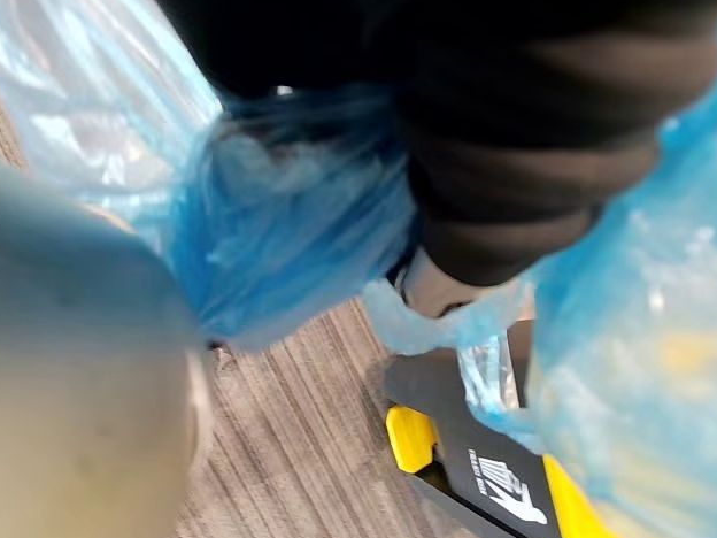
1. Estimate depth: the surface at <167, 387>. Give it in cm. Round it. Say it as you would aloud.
eleven centimetres
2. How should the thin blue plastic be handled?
Pinch a gathered fold and lift slowly so it doesn't tear or snag.
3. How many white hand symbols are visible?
One
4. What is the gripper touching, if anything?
It appears to be touching thin, translucent blue plastic.
